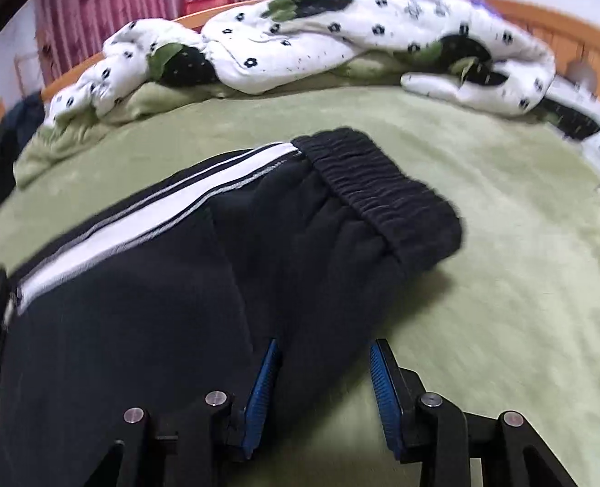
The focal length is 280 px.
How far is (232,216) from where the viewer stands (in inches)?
7.40

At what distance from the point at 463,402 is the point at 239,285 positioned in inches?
5.63

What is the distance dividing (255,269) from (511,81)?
567 mm

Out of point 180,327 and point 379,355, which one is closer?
point 379,355

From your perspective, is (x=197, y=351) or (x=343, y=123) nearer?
(x=197, y=351)

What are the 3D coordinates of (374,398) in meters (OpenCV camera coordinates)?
(0.036, 0.077, 0.122)

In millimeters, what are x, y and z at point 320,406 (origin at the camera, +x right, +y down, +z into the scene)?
(9, 80, 122)

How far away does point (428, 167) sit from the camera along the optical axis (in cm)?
26.9

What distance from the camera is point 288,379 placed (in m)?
0.12

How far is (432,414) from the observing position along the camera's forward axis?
0.207 ft

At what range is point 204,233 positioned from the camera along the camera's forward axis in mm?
192

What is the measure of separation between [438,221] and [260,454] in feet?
0.51

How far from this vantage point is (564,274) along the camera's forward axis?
150 mm

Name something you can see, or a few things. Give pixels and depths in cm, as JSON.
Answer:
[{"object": "elastic waistband", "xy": [384, 188], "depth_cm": 16.2}, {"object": "pants", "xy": [146, 293], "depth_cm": 17.0}, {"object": "white floral quilt", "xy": [320, 41], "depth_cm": 47.0}]

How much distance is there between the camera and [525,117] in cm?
41.6

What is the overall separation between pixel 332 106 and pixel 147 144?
0.32 meters

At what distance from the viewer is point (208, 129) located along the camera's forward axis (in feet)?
1.36

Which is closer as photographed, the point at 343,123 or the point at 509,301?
the point at 509,301
